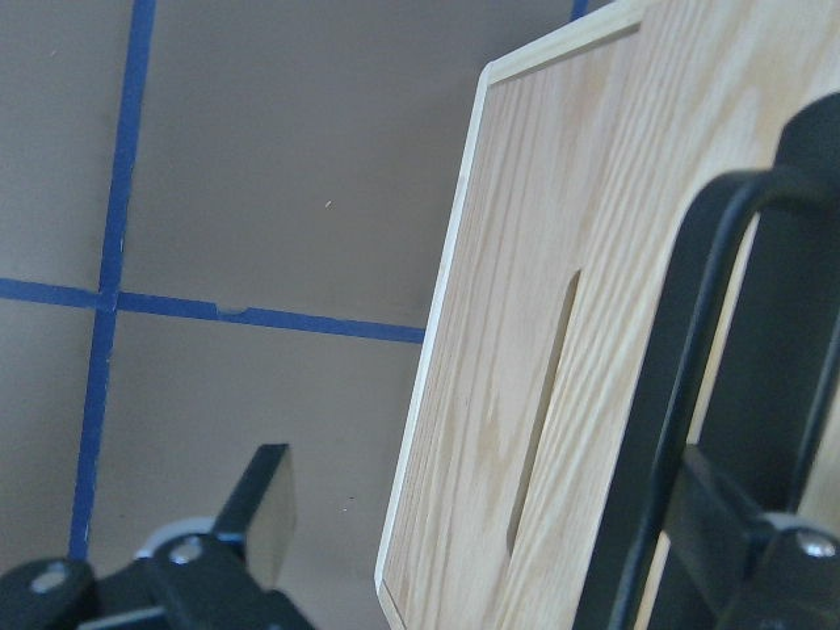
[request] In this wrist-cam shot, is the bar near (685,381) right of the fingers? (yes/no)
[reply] yes
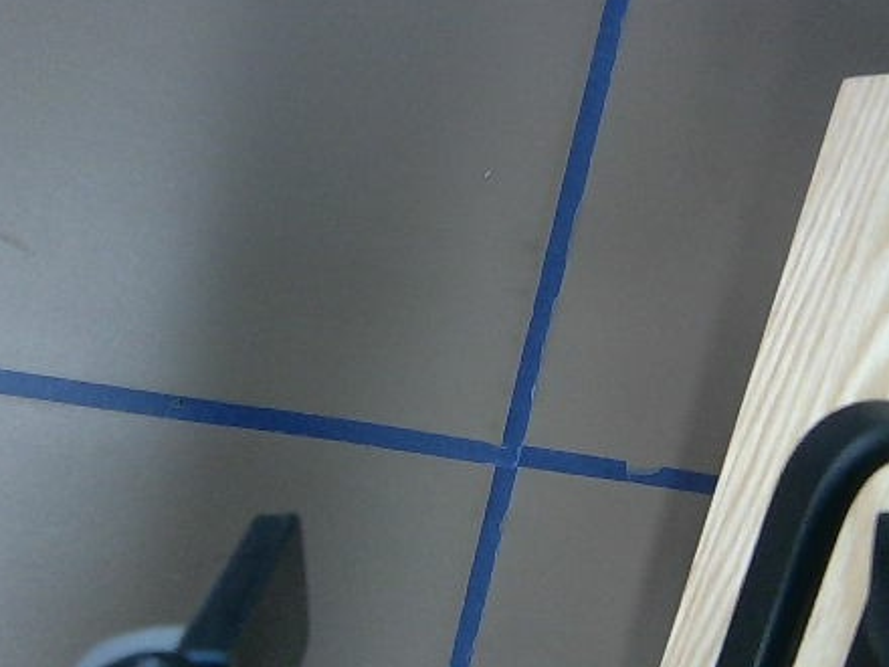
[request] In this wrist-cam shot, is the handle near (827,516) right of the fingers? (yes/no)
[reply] yes
